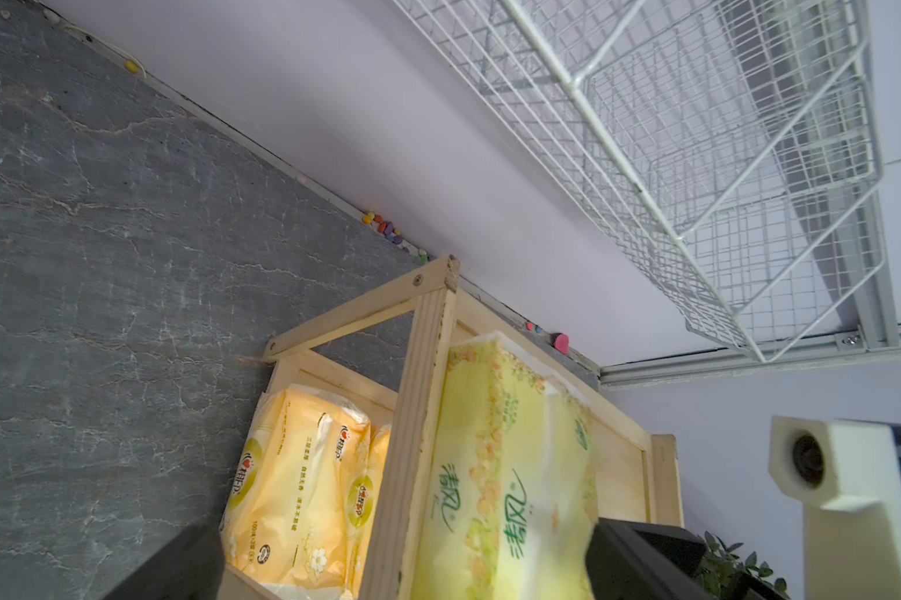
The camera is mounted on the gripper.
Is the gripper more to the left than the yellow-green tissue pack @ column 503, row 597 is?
yes

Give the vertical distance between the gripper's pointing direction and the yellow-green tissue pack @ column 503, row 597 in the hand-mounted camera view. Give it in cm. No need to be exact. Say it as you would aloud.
six centimetres down

